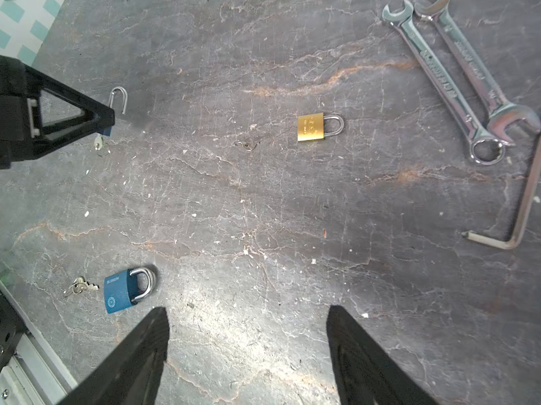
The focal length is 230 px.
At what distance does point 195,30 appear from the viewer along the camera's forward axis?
0.973 ft

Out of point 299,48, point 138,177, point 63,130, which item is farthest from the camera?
point 138,177

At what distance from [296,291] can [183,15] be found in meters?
0.375

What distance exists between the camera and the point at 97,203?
0.941ft

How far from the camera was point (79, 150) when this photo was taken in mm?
316

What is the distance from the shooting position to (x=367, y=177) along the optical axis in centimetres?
20.9

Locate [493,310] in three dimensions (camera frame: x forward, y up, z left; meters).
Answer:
(0.174, -0.069, -0.151)

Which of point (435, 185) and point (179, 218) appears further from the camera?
point (179, 218)

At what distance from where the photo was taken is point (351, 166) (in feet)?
0.703

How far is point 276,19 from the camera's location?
26.5 centimetres

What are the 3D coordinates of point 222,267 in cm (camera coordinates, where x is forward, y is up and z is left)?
(22.7, -6.1, 5.0)

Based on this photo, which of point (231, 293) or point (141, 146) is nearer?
point (231, 293)

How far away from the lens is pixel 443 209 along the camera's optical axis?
19.1cm

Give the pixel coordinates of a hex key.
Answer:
[533, 178]

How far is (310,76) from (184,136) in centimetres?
15.8

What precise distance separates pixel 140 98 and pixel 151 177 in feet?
0.392

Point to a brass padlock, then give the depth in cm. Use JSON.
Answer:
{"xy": [310, 127], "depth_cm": 21.9}

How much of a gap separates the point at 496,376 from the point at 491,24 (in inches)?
9.96

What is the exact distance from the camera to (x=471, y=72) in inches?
7.85
